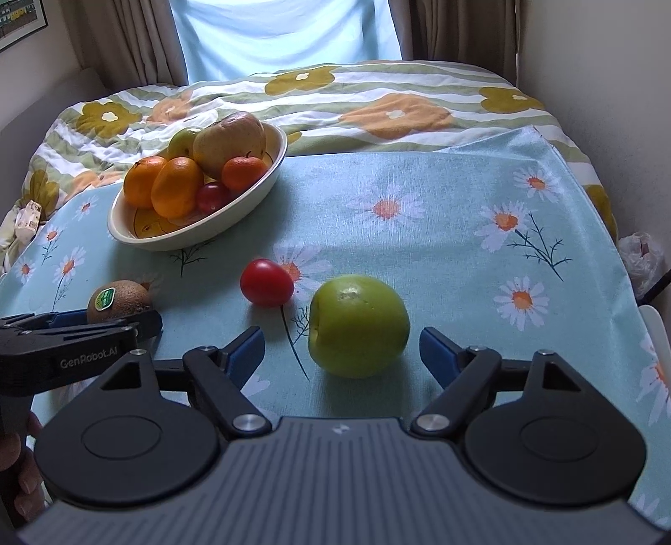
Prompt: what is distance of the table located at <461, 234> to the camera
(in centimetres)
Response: Around 22.4 cm.

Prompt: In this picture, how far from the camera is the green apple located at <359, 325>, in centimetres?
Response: 12.2 cm.

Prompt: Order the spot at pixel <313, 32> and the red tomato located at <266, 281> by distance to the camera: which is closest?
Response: It looks like the red tomato located at <266, 281> is nearer.

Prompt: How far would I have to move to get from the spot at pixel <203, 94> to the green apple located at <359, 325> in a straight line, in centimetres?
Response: Roughly 128.6 cm.

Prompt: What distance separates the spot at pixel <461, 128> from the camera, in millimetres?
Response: Looks like 670 mm.

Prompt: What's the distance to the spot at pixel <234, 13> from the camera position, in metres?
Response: It's 1.152 m away.

